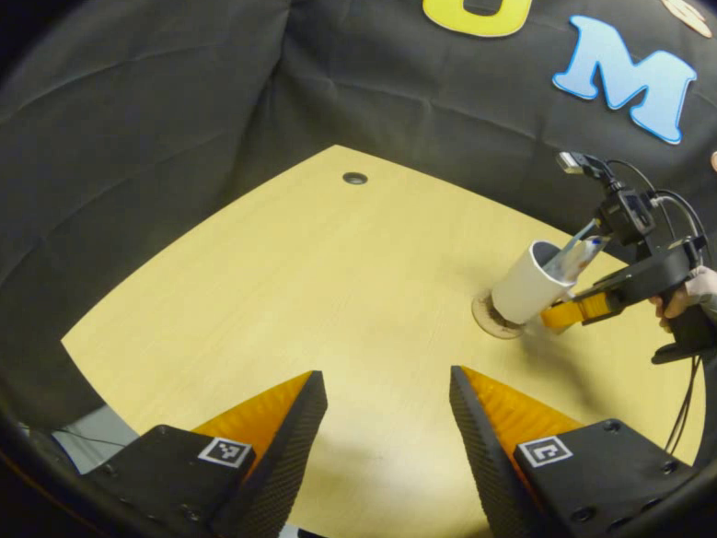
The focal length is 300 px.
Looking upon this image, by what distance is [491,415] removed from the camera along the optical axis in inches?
3.82

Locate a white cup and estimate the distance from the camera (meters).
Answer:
[528, 286], 0.342 meters

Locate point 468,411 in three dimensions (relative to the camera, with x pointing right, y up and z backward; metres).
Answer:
(0.045, -0.071, -0.105)

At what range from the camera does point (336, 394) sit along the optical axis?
31.8 centimetres

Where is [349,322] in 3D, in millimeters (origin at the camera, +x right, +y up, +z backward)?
(-14, -84, -394)

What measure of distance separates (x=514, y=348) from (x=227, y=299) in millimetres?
435

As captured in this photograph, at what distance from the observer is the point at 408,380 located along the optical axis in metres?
0.343

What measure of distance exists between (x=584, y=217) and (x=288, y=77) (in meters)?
1.164

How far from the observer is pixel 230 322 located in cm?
36.1

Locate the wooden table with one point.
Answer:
(280,299)

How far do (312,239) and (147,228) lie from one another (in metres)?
0.678

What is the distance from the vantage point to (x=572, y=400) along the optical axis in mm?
324

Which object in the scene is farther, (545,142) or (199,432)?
(545,142)

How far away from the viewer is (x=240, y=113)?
84.1 cm

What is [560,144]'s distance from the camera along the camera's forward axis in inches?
24.25

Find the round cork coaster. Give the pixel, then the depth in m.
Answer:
[487,321], 0.417 m

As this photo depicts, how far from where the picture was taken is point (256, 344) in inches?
13.67

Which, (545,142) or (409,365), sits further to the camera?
(545,142)

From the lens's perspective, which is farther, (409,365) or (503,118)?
(503,118)

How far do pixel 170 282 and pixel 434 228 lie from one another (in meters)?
0.502
